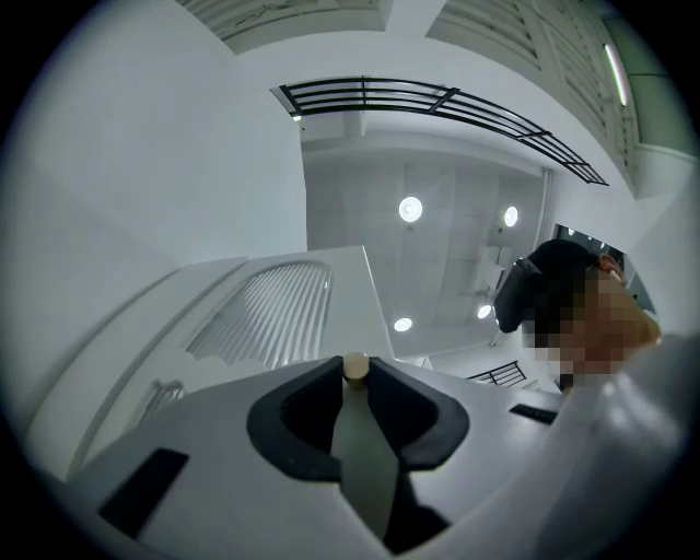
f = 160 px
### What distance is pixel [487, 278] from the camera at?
~4.55 metres.

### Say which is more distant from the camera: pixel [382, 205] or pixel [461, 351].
Pixel [461, 351].

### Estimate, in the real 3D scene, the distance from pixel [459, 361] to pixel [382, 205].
~6.17 metres.

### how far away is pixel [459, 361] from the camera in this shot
~5.23 metres.

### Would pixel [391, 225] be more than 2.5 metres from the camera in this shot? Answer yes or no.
Yes.

